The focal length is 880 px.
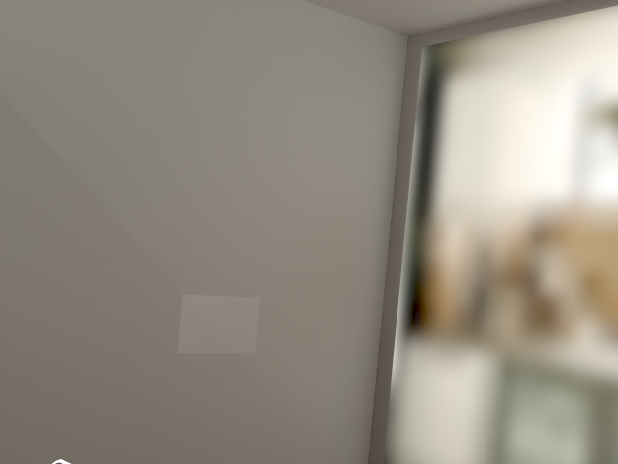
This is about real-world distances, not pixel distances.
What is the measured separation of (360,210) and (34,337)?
6.54 feet

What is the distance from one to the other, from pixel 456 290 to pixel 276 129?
1.30 m

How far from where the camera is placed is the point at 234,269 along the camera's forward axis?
4.58m

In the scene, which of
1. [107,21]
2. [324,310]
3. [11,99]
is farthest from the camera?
[324,310]

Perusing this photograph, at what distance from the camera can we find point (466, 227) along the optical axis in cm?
471

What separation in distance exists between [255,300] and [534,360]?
1476 millimetres

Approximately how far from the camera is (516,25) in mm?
4610

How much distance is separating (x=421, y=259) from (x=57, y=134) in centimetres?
209

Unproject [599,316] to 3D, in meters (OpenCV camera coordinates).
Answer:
(1.34, 0.39, 3.98)

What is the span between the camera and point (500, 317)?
14.6 ft

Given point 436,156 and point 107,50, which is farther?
point 436,156

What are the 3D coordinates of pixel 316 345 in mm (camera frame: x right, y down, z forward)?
(45, 641, 4915)

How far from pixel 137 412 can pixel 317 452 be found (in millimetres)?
1166

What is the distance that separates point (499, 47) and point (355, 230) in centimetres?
128

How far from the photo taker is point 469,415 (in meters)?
4.54

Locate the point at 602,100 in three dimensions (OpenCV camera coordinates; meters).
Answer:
(1.38, -0.62, 4.10)

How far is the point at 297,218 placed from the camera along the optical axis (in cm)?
482

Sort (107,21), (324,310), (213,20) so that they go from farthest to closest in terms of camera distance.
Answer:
(324,310), (213,20), (107,21)

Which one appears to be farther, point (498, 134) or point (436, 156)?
point (436, 156)

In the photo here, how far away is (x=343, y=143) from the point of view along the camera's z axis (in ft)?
16.4

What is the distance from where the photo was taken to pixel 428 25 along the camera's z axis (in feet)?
16.5

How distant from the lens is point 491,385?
4443 mm
